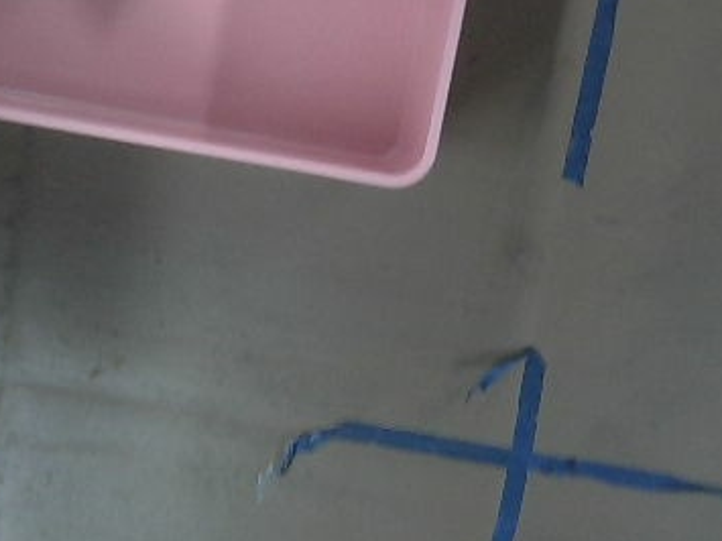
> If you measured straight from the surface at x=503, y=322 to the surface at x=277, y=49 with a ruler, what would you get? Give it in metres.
About 0.164 metres.
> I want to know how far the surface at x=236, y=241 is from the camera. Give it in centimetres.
About 44.4 centimetres from the camera.
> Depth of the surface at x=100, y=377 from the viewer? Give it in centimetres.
I'd estimate 45.2 centimetres.
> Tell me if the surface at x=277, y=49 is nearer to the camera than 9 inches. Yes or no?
No
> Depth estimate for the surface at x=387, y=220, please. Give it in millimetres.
Estimated at 442 millimetres.
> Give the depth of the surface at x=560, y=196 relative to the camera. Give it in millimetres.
Looks like 441 millimetres.
